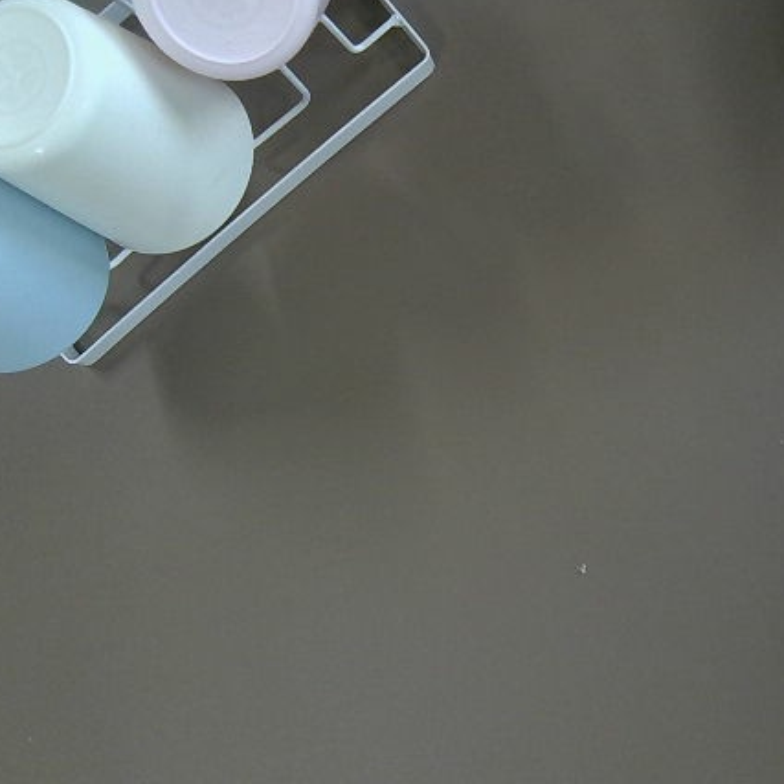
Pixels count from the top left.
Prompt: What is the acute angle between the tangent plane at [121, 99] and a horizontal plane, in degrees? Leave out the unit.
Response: 67

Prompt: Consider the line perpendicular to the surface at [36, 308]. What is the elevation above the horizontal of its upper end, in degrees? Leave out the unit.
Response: 9

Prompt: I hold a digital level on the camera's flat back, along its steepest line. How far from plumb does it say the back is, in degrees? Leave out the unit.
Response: 78

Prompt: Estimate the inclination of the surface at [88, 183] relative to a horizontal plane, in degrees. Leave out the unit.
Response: 74

